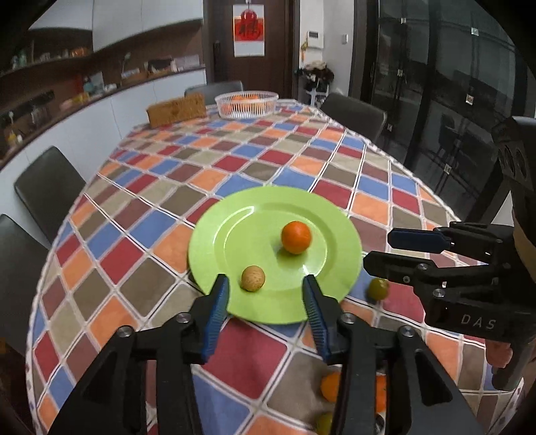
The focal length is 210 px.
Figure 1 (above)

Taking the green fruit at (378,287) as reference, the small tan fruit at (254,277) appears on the left side in the photo.
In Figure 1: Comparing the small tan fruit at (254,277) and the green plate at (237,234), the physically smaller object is the small tan fruit.
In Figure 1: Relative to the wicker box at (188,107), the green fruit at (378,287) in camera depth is closer.
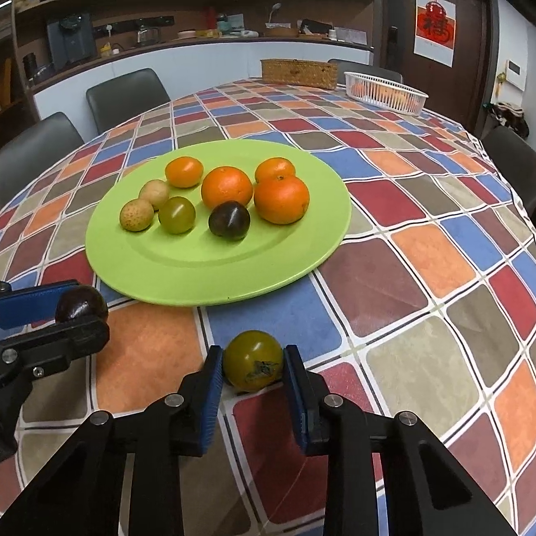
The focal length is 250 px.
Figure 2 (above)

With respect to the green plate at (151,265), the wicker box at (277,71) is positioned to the right in the frame.
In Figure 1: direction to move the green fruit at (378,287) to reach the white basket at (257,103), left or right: left
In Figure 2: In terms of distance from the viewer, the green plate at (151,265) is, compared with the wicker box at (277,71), closer.
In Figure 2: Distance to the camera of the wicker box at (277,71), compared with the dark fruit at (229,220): farther.
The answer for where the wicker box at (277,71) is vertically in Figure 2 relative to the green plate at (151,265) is up.
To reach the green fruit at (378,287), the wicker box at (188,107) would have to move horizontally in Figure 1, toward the right.
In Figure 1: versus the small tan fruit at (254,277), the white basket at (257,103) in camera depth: farther
